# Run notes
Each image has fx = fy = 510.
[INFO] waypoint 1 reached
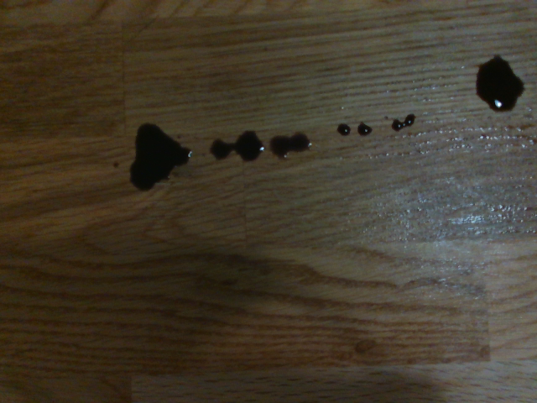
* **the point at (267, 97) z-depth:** 0.299 meters
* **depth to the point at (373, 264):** 0.290 meters
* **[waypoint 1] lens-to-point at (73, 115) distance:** 0.301 meters
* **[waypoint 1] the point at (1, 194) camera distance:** 0.299 meters
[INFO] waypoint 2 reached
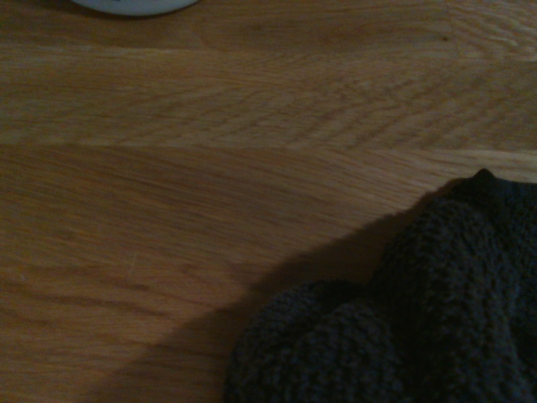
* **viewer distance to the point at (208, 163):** 0.202 meters
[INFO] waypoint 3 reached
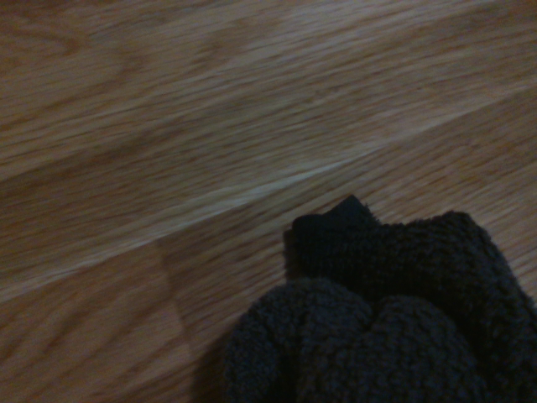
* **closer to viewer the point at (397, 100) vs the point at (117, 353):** The point at (117, 353)
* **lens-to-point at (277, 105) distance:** 0.175 meters
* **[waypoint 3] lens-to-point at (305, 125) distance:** 0.172 meters
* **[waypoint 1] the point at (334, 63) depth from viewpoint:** 0.299 meters
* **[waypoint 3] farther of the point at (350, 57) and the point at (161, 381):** The point at (350, 57)
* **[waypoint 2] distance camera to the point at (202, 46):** 0.233 meters
